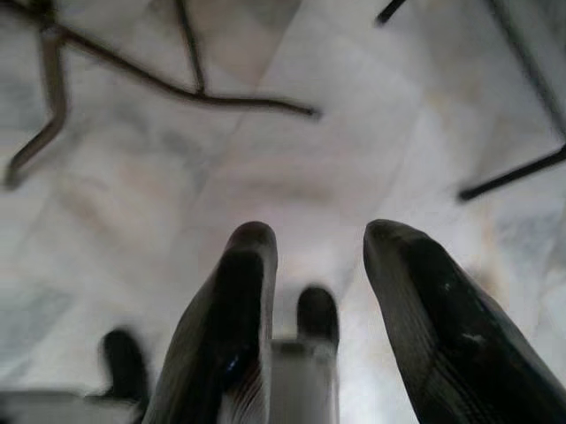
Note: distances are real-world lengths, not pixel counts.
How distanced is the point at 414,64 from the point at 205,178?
1.728ft

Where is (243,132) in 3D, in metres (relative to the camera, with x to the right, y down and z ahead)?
(-0.079, -0.156, 0.726)

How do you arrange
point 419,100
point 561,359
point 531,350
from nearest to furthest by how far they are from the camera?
point 531,350
point 561,359
point 419,100

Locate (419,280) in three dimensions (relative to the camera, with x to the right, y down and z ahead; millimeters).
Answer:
(26, 13, 66)

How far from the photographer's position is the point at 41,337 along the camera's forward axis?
2.131 ft

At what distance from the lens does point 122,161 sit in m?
0.742

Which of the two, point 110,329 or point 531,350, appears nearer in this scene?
point 531,350

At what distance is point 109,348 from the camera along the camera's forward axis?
622mm

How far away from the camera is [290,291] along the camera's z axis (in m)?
0.648

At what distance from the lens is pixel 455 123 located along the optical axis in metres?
0.744

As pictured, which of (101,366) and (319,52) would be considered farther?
(319,52)

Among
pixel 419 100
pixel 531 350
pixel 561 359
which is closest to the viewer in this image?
pixel 531 350

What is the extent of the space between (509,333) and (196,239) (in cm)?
64.7

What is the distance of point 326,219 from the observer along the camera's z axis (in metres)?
0.675

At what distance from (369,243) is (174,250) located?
0.621m

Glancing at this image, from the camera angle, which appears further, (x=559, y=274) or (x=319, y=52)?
(x=319, y=52)

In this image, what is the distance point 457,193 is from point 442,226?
7.4 centimetres

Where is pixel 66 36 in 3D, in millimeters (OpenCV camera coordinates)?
(-241, -194, 396)

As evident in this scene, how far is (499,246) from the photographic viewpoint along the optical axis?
26.19 inches

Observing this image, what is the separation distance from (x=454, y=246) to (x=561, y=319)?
0.223 meters

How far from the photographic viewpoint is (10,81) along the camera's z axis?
83.1cm

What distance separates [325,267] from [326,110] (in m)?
0.322

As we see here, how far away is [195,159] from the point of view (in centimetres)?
71.6
